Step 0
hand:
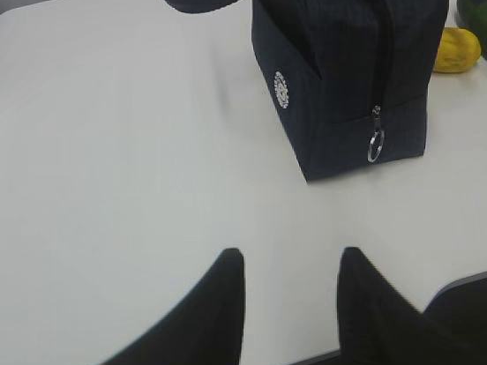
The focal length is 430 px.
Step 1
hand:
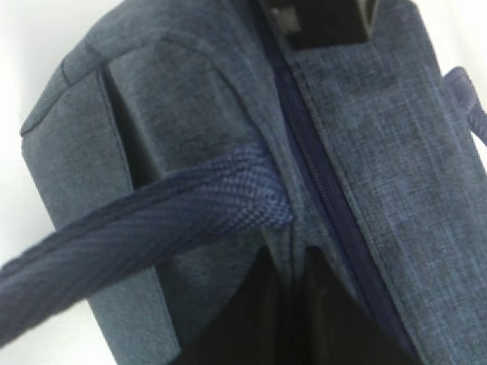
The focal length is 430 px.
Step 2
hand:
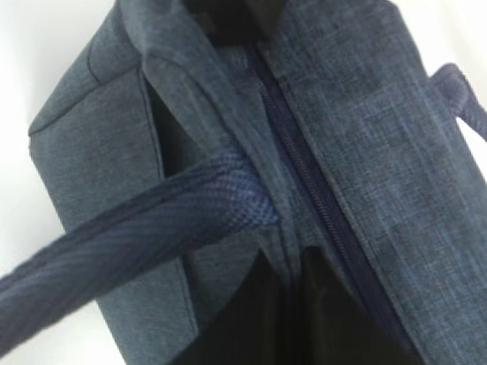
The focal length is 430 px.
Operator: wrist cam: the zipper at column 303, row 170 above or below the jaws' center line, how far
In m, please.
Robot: 0.031 up
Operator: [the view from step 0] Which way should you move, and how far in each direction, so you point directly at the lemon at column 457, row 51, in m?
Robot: 0.178 to the right, 0.019 up
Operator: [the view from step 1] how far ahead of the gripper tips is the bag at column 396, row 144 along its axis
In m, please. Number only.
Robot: 0.014
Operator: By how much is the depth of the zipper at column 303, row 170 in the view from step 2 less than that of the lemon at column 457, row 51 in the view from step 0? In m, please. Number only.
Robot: 0.343
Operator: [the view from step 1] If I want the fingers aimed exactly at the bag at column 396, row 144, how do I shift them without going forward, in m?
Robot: 0.029 to the right, 0.035 up
